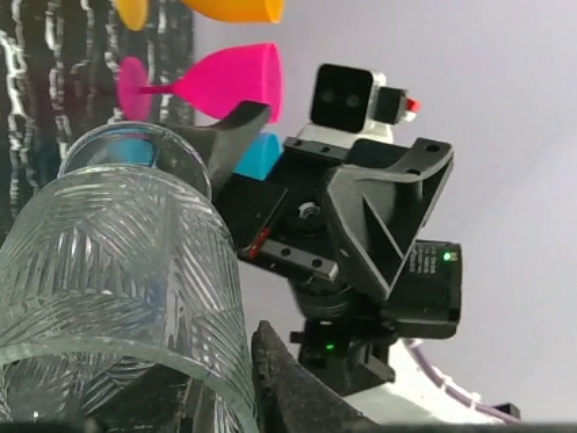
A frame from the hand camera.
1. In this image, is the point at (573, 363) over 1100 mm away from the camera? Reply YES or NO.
NO
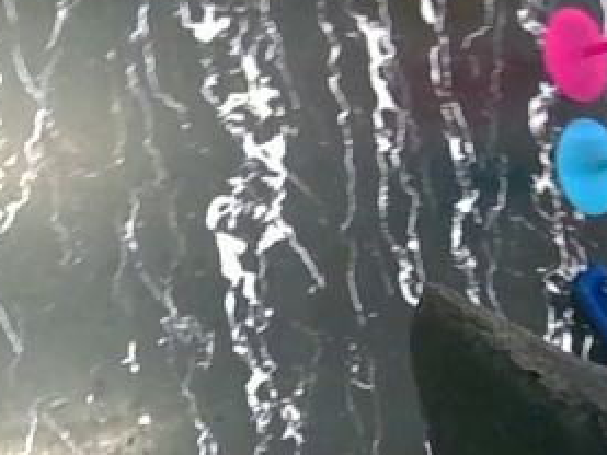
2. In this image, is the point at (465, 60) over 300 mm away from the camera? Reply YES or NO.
YES
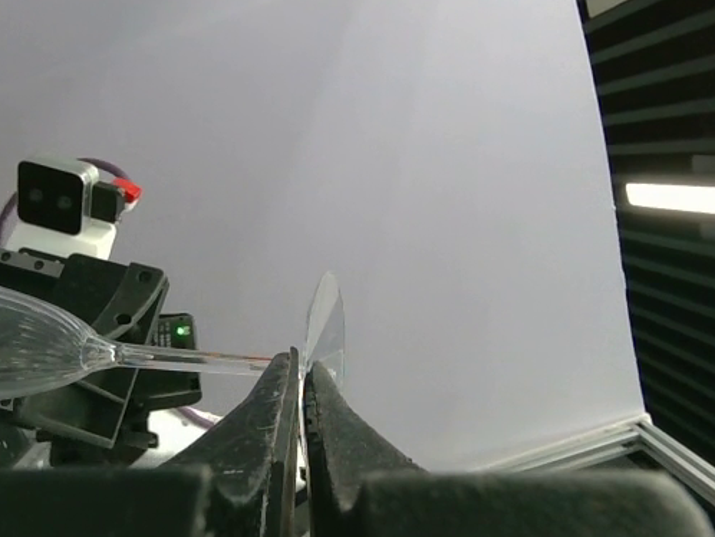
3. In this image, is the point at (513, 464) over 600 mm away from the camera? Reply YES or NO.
YES
